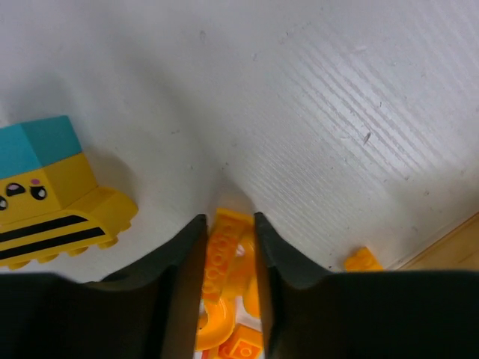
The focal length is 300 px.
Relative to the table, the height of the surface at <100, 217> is 1.1 inches.
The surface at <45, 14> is 0.0 inches above the table.
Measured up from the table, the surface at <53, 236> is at 1.2 inches.
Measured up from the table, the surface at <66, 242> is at 1.2 inches.
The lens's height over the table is 5.6 inches.
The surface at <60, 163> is 0.8 inches above the table.
